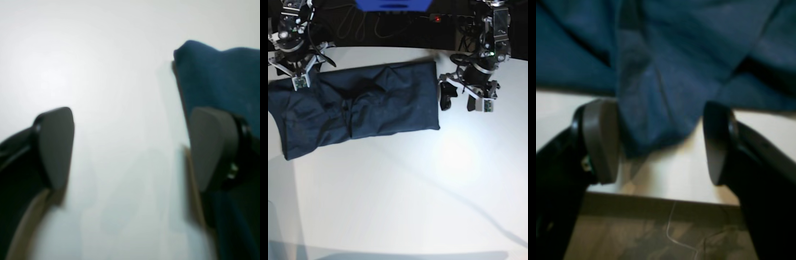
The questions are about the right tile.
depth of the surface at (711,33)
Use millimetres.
120 mm

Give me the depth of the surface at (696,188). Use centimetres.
15.0 cm

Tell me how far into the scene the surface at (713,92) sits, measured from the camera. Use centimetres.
12.3 cm

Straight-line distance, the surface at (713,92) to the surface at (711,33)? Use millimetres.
35 mm

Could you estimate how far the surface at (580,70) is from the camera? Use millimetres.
110 mm

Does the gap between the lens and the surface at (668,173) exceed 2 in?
Yes

